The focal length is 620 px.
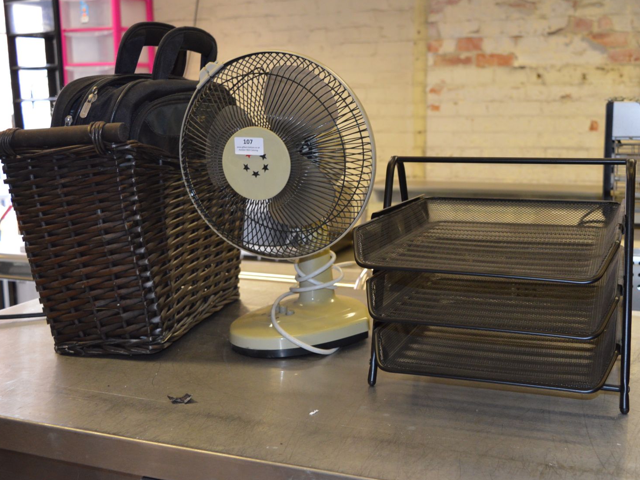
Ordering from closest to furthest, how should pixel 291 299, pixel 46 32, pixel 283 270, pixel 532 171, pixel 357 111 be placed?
pixel 357 111 → pixel 291 299 → pixel 283 270 → pixel 532 171 → pixel 46 32

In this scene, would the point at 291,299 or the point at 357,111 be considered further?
the point at 291,299

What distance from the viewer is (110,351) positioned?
35.1 inches

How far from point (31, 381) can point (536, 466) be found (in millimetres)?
627

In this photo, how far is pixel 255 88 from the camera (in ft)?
2.68

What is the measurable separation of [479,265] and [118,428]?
43 cm

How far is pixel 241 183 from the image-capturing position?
32.7 inches

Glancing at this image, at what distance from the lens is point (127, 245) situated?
0.83 m

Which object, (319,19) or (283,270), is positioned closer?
(283,270)

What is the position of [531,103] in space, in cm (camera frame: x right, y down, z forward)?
(111, -71, 318)

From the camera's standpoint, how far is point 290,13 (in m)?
3.74

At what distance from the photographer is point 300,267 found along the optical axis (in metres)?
0.93

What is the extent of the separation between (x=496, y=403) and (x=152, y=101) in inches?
23.3

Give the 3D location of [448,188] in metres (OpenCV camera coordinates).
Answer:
(0.55, -0.22, 2.62)

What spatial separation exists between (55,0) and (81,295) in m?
3.58

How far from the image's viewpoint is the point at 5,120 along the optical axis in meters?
4.44

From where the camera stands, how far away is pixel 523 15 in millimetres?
3122

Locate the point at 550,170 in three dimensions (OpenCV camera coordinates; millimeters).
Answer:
(1223, -370, 3220)

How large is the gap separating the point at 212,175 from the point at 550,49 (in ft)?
9.05

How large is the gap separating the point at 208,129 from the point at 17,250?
1.12m

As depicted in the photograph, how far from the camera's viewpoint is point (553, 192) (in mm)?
2485

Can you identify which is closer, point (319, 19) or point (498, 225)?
point (498, 225)

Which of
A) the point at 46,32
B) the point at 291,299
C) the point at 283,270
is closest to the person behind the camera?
the point at 291,299
